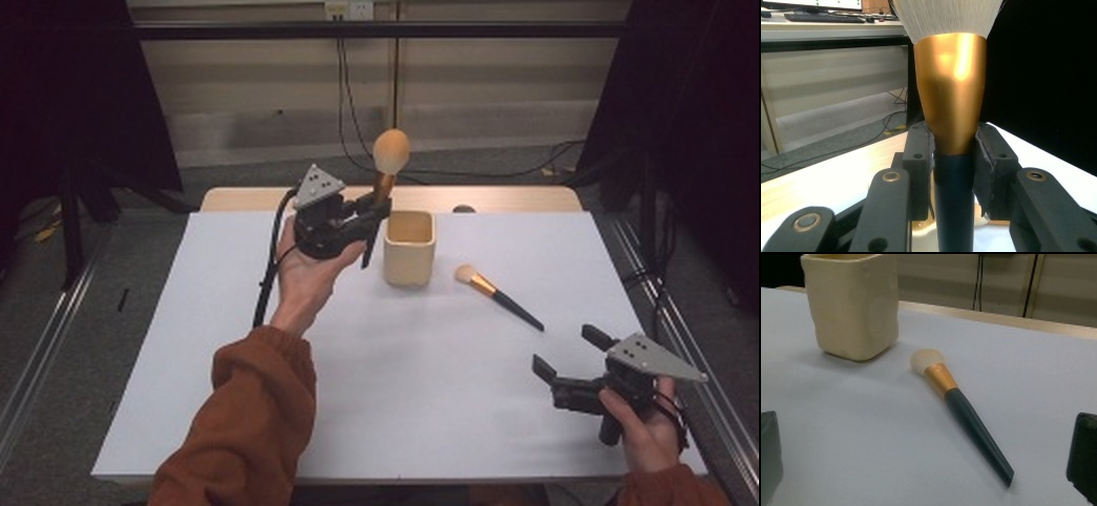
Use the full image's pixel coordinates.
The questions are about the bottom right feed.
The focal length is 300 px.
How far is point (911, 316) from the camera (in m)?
0.452
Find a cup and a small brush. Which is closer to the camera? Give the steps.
Cup: pixel (851, 300), depth ≈ 29.2 cm
Small brush: pixel (964, 414), depth ≈ 24.0 cm
Compare the depths: 24.0 < 29.2
Answer: small brush
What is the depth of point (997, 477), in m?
0.201
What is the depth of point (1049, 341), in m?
0.367
